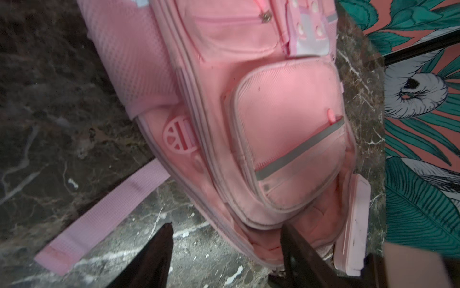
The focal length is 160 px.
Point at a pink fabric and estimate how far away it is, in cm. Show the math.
Pixel: (60, 255)
Edge pixels: (93, 206), (113, 229)
Apparent size = √((113 − 93)² + (229 − 206)²) = 30 px
Physical size ≈ 2.7 cm
Distance from the camera = focal length × physical size ÷ apparent size = 160 × 2.7 ÷ 30 = 14.4 cm
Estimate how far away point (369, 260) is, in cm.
14.3
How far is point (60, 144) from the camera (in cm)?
13.6
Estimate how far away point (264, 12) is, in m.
0.170
